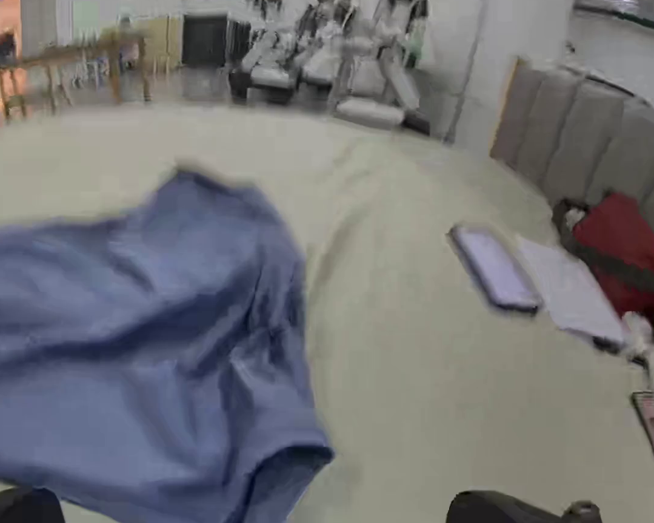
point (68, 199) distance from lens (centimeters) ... 39
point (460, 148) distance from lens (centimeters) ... 310
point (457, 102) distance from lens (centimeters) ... 305
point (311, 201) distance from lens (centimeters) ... 47
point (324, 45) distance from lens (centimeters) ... 427
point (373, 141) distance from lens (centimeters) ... 88
